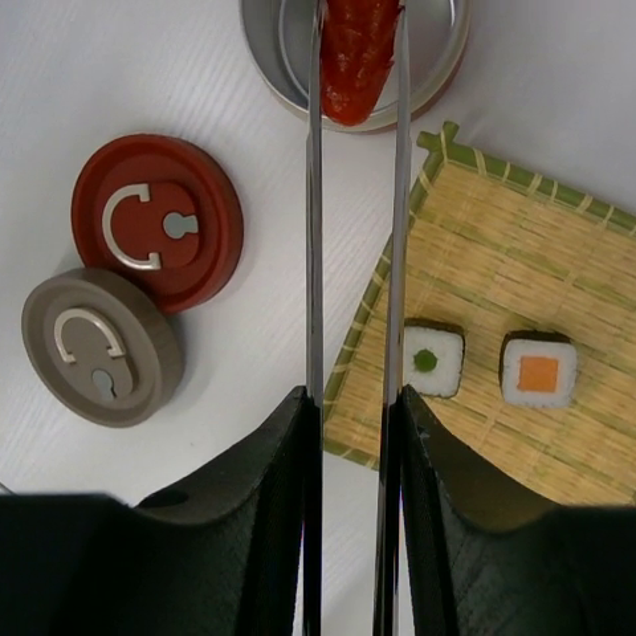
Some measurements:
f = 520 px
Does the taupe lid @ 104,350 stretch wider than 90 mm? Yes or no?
yes
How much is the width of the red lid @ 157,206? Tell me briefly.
116 mm or so.
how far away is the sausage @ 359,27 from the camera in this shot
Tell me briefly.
About 187 mm from the camera.
